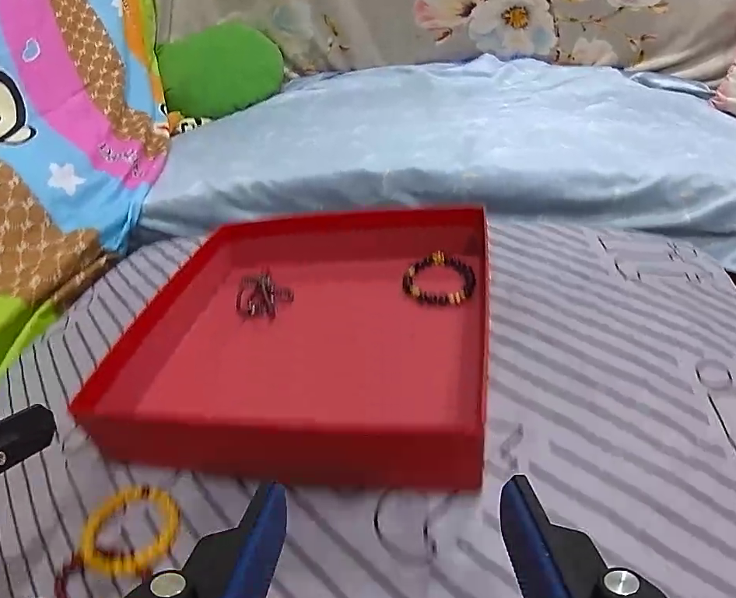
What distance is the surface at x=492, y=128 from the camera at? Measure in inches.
25.8
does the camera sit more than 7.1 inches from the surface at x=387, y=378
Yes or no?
yes
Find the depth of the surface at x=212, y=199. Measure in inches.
23.5
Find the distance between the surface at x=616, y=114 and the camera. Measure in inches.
28.6
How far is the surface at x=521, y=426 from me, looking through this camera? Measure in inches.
9.7
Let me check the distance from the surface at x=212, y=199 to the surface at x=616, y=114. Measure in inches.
26.5
